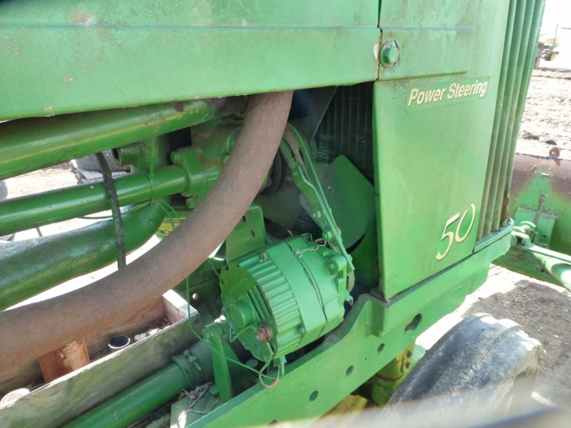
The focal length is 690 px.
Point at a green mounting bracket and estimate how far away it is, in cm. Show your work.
Position in the image: (312, 189)
Edge pixels: (285, 127), (348, 271)
Apparent span = √((348 - 285)² + (271 - 127)²) = 157 px
True span ≈ 22.4 cm
Distance from the camera = focal length · true span / apparent span = 690 · 22.4 / 157 = 98.4 cm
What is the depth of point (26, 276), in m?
0.86
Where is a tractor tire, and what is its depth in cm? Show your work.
Position in the image: (475, 368)
Edge pixels: (390, 399), (542, 347)
Apparent span = √((542 - 390)² + (399 - 347)²) = 161 px
True span ≈ 26.2 cm
Distance from the camera = focal length · true span / apparent span = 690 · 26.2 / 161 = 112.3 cm
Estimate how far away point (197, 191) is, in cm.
98.9
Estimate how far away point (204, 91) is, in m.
0.74
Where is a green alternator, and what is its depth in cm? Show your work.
Position in the image: (283, 297)
Edge pixels: (232, 327), (345, 260)
Apparent span = √((345 - 232)² + (327 - 260)²) = 131 px
True span ≈ 18.0 cm
Distance from the camera = focal length · true span / apparent span = 690 · 18.0 / 131 = 94.8 cm
